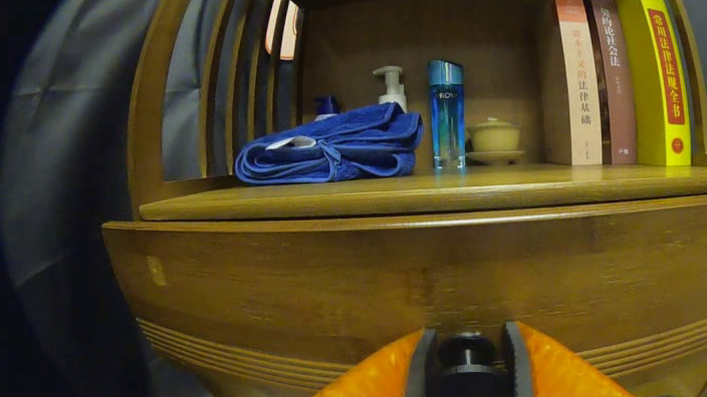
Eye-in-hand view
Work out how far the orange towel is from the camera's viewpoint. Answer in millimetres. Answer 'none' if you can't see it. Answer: none
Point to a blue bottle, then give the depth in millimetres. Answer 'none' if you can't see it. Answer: [446, 115], 464 mm
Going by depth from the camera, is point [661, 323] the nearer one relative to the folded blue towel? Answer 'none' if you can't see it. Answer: yes
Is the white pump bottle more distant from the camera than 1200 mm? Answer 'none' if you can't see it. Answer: no
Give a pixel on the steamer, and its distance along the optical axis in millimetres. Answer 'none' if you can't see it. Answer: none
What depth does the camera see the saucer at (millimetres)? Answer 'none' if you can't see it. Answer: 428 mm
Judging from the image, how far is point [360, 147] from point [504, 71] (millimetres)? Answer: 360 mm
